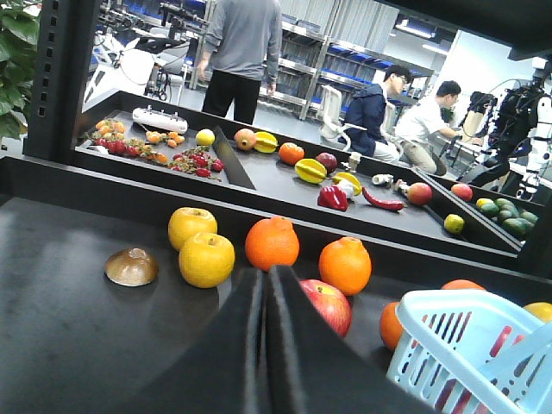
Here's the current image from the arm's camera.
What's the as-the-crow-flies distance from the spot at (392, 189) to the red apple at pixel (325, 304)? Roughly is fine.
Answer:
1081 mm
The spot at (392, 189) is less than 1000 mm from camera, true?
Answer:
no
Between the red apple at pixel (325, 304) and the basket at pixel (448, 346), which is at greater depth?
Answer:
the red apple
Give the depth of the spot at (163, 229) relative to the camera. Roughly is fine.
Answer:
766 mm
How far is the spot at (486, 210) away from the basket at pixel (448, 346)? Roughly is fine.
Answer:
1342 mm
Say which is nearer to the lens: the spot at (191, 265) or the spot at (486, 210).
Answer:
the spot at (191, 265)
Which object, the spot at (238, 309) or the spot at (109, 371), has more distance to the camera?
Answer:
the spot at (109, 371)
In this picture, how far from the camera is the spot at (300, 179)? Roughly is fine.
Answer:
1341 mm
